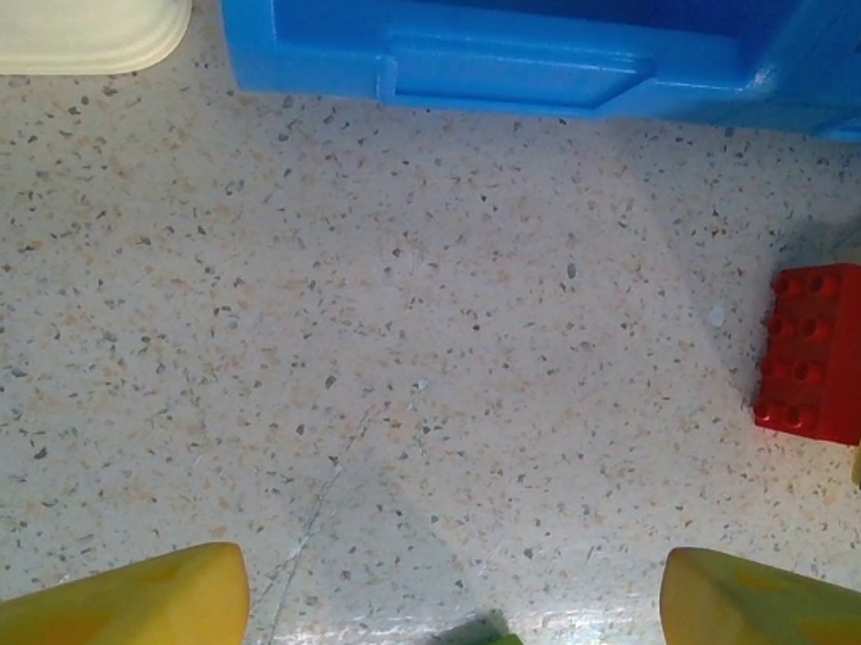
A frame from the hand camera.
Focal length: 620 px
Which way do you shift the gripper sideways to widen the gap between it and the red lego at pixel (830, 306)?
left
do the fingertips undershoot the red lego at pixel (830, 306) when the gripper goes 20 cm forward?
no
